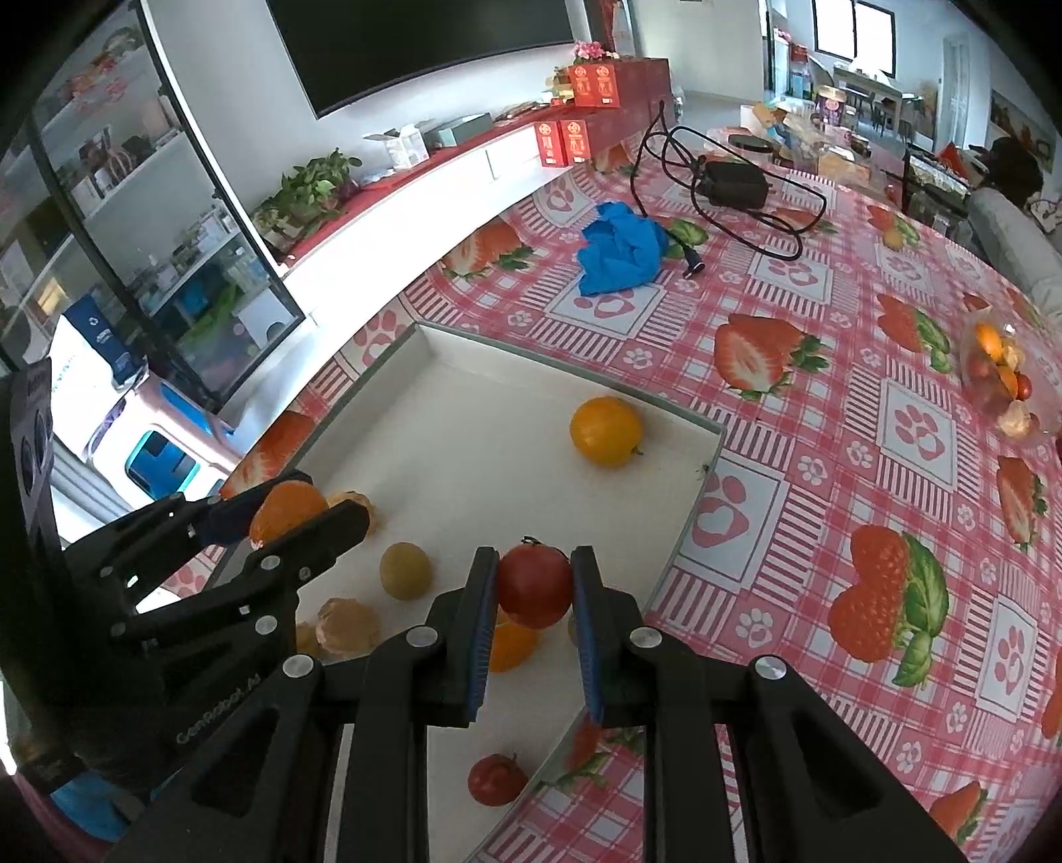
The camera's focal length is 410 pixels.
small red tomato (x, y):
(535,585)
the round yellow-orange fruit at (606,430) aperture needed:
3.7 centimeters.
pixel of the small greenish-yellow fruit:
(405,569)
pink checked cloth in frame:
YES.
